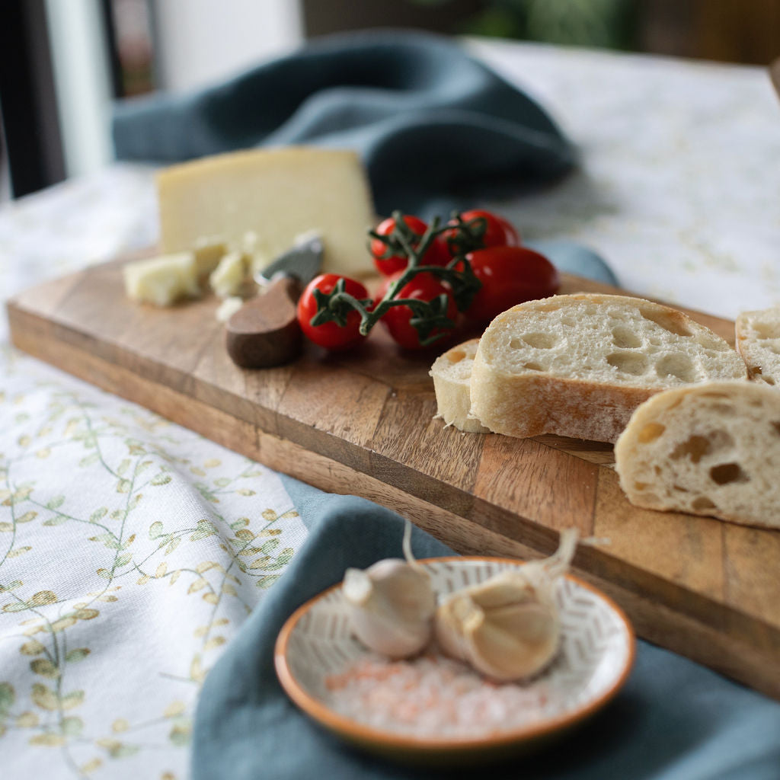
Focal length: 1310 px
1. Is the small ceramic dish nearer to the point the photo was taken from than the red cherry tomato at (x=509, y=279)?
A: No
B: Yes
B
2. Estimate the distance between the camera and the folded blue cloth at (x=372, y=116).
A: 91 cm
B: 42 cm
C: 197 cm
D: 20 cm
A
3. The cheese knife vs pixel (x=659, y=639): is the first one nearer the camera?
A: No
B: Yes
A
